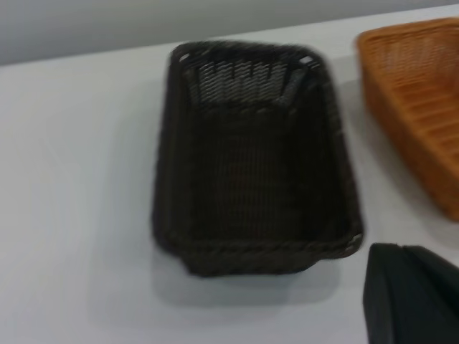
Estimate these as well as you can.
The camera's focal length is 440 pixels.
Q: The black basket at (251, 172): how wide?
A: 202 mm.
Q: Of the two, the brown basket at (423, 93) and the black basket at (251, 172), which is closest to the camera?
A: The black basket.
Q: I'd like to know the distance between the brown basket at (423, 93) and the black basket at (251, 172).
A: 315 mm.
